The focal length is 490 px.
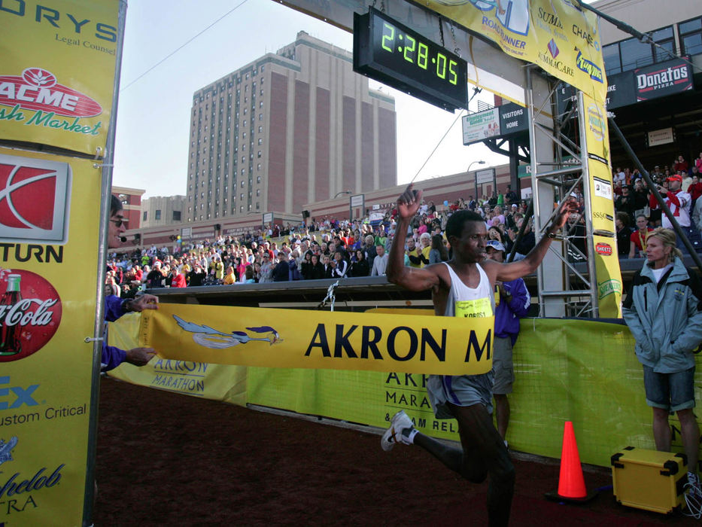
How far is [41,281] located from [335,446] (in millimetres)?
3860

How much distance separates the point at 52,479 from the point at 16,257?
4.15ft

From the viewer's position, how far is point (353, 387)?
641cm

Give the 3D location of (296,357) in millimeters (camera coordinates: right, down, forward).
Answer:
(-399, 685, 3527)

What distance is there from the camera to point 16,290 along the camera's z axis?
2658mm

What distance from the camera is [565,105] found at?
9.03 meters

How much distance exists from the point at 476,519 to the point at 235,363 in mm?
2167

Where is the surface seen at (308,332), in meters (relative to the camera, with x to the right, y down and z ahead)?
(-0.32, 0.51, 3.57)

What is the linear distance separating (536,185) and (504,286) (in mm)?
3446

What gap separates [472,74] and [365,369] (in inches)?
220

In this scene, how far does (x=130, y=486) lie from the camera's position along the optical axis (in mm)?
4404

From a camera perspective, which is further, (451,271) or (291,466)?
(291,466)

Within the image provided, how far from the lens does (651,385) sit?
4240mm

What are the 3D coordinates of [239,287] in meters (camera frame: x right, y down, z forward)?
(-2.87, 0.63, 12.51)

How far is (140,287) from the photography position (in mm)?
16935

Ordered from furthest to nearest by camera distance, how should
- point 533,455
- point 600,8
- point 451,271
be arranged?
1. point 600,8
2. point 533,455
3. point 451,271

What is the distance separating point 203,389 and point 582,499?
255 inches

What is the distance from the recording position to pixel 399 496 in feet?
13.7

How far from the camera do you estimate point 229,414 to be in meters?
7.34

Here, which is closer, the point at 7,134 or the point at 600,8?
the point at 7,134

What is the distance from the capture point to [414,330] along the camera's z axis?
12.0 feet

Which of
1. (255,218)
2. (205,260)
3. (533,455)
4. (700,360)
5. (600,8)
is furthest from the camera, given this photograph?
(255,218)

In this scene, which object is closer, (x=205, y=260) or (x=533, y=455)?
(x=533, y=455)
